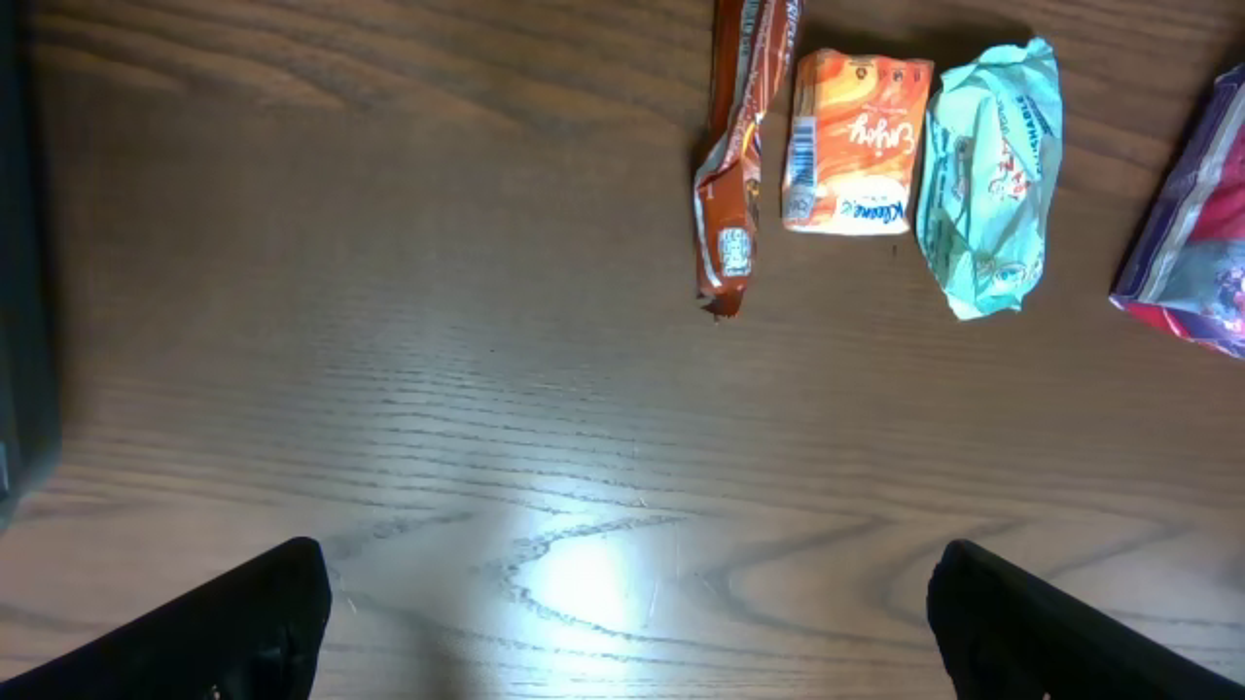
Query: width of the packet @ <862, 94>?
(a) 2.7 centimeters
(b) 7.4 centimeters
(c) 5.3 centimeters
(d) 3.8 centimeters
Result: c
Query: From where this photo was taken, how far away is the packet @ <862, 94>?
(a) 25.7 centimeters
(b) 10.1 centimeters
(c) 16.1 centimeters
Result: a
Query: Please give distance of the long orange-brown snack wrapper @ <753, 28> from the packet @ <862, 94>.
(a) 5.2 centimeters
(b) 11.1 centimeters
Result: a
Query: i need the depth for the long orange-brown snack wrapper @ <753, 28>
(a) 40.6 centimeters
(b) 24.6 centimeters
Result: b
